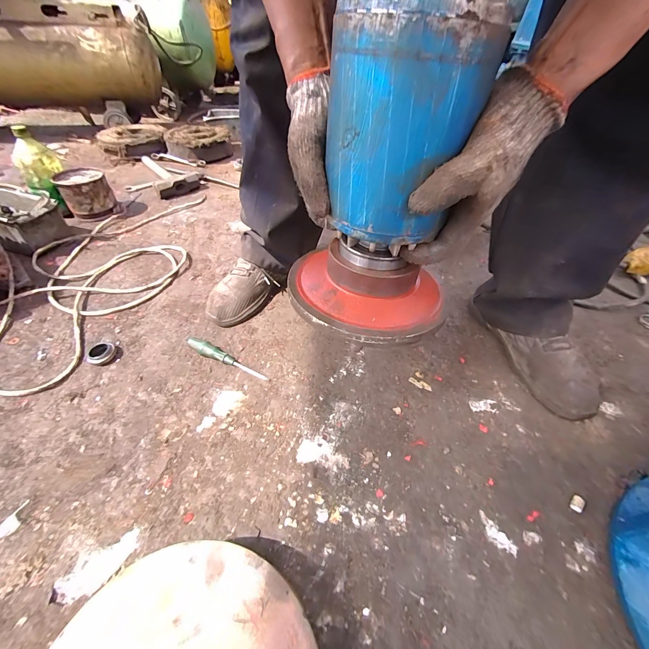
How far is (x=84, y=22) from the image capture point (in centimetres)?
106.6

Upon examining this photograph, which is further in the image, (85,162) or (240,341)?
(85,162)

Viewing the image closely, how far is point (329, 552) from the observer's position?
0.337 meters

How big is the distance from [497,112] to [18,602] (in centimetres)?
63.4

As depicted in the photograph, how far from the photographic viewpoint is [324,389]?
487mm

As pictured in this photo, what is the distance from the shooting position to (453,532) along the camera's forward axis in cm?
35.3

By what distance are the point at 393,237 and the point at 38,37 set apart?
1.556 m

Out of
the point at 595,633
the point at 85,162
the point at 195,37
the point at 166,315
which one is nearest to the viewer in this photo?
the point at 595,633

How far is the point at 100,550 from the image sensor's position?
1.109 feet

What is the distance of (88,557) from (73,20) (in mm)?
1609

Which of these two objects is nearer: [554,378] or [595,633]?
[595,633]

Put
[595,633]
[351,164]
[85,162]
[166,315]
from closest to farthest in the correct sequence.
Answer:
[351,164], [595,633], [166,315], [85,162]

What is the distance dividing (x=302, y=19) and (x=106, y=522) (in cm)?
57.3

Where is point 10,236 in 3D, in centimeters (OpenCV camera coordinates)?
(-70.2, -19.8, 67.9)

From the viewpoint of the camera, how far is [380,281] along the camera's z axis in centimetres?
33.2

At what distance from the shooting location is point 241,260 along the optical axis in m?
0.621

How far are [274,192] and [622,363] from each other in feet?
2.176

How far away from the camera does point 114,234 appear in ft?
2.616

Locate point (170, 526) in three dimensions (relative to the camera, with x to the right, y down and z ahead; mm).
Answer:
(-179, 235, 352)

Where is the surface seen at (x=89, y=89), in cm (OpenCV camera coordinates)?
(-86.7, -86.9, 112.2)

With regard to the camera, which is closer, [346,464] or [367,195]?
[367,195]

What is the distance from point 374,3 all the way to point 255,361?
45.0 cm

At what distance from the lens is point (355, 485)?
1.279ft
